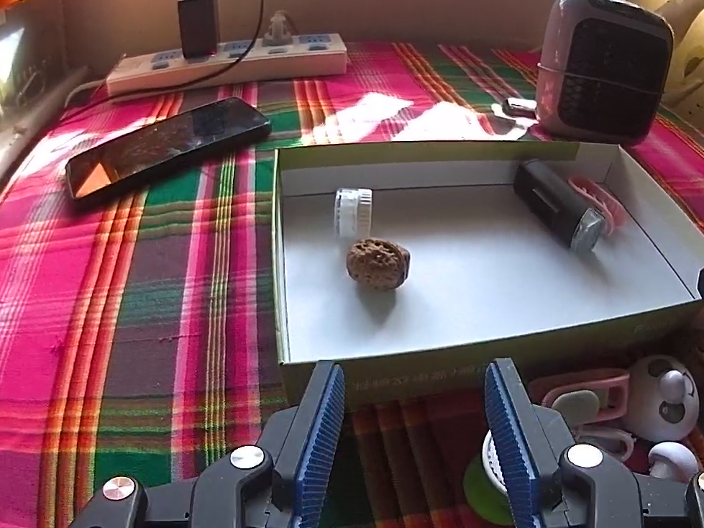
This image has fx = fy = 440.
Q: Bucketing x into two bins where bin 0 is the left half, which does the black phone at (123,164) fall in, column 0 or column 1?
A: column 0
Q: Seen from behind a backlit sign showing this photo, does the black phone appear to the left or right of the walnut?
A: right
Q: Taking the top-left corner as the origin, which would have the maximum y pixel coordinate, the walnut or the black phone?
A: the walnut
